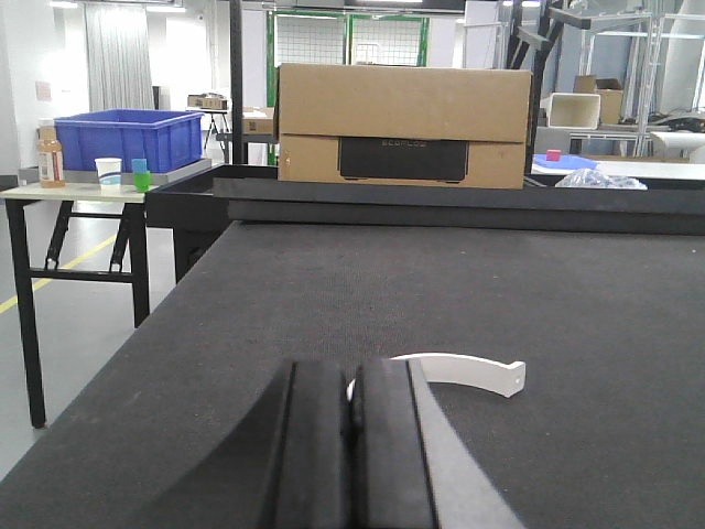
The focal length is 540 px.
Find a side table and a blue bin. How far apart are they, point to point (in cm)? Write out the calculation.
Side table: at (66, 189), depth ≈ 151.8 cm
Blue bin: at (127, 137), depth ≈ 158.9 cm
Gap across the image ≈ 21.3 cm
Depth gap = 158.9 - 151.8 = 7.1 cm
Straight-line distance = sqrt(gap across the image^2 + depth gap^2) = sqrt(21.3^2 + 7.1^2) = 22.5 cm
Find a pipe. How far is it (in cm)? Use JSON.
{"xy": [462, 367], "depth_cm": 46.4}
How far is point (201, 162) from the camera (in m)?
1.92
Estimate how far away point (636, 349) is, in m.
0.54
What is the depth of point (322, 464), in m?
0.08
